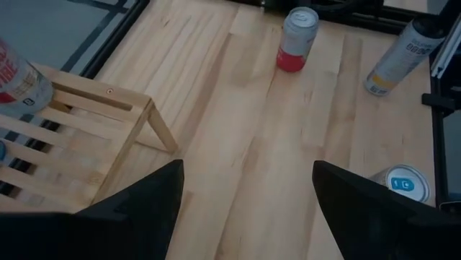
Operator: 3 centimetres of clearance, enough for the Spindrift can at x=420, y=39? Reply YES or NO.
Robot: NO.
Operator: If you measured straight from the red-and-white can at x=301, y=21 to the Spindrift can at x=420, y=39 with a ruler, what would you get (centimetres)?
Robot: Approximately 19.2 centimetres.
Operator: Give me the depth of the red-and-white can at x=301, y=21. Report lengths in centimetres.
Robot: Approximately 42.8 centimetres.
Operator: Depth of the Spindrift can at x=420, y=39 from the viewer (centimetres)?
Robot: Approximately 37.1 centimetres.
